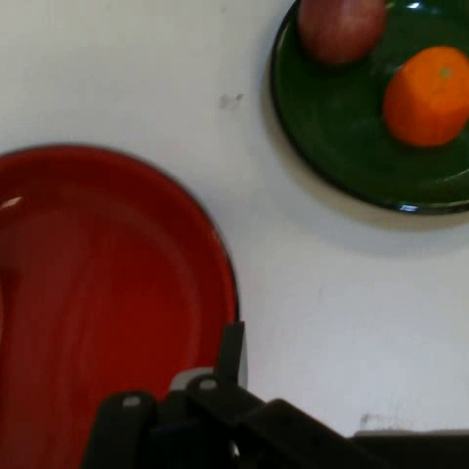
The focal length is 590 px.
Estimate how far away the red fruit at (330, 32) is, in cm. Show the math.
True span ≈ 6.2 cm
Edges: (299, 32), (382, 32)
Span in the image = 382 − 299 = 83 px
Depth = focal length × true span ÷ span in the image = 590 × 6.2 ÷ 83 = 44.1 cm
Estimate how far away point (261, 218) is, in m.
0.44
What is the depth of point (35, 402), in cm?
38.9
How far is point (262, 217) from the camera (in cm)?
43.6
